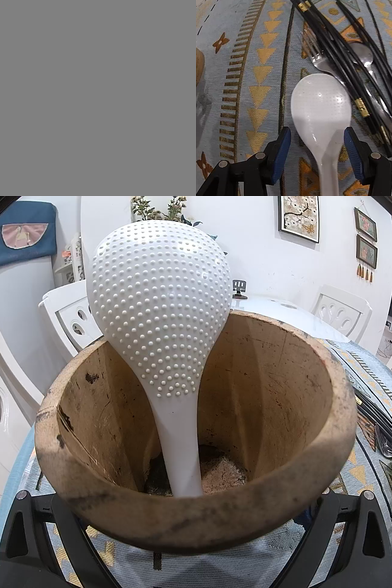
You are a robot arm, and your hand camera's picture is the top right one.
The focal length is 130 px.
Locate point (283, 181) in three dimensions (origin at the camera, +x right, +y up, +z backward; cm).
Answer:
(-1.5, -9.4, -12.6)

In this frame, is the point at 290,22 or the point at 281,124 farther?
the point at 290,22

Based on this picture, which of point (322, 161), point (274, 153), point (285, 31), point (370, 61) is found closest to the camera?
point (274, 153)

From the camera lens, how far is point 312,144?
11.8 cm

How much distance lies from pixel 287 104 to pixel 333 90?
0.052 meters

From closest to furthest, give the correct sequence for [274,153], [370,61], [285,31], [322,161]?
[274,153] → [322,161] → [370,61] → [285,31]

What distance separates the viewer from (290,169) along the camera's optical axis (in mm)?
128

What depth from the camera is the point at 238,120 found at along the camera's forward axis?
0.497 feet

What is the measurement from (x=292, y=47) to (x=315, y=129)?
10.7cm

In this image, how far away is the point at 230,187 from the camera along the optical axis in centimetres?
5.6

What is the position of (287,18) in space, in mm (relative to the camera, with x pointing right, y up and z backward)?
(-15, 122, -176)

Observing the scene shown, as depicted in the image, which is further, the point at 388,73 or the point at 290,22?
the point at 290,22

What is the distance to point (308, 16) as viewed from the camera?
0.148 m

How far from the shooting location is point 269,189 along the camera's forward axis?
126mm

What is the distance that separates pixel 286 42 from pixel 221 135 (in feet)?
0.497

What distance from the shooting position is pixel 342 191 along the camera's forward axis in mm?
112

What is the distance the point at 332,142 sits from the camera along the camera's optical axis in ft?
0.383

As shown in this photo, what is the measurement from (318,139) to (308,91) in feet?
0.158

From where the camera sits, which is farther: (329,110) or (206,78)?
(206,78)

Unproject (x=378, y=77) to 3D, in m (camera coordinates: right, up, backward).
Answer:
(0.102, 0.025, -0.133)

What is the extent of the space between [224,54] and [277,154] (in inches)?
6.99

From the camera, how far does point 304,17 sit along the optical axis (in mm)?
154

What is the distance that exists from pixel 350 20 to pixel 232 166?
0.722 feet
